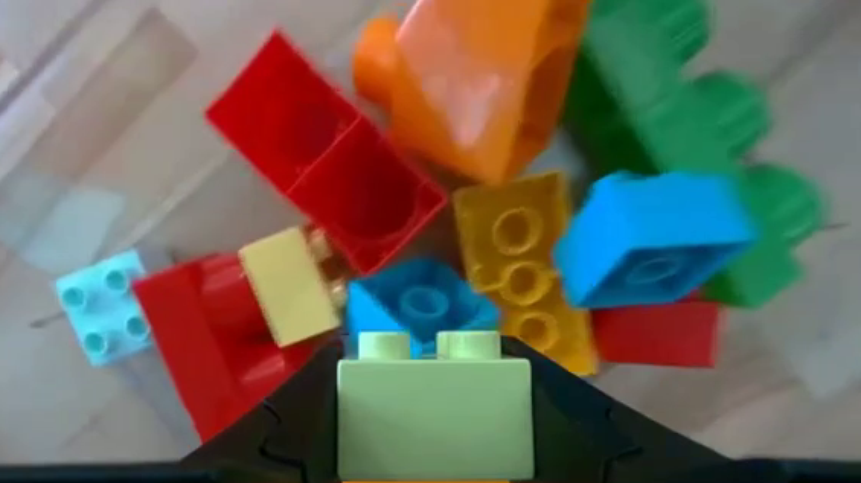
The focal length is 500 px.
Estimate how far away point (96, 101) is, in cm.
17.8
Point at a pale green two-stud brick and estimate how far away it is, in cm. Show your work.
Position in the image: (436, 413)
Endpoints: (339, 406), (531, 406)
Size in pixels = 531 - 339 = 192 px
Actual size ≈ 3.1 cm
Depth = focal length × actual size / size in pixels = 500 × 3.1 / 192 = 8.1 cm
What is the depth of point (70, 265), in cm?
18.8
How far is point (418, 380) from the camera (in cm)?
8.0
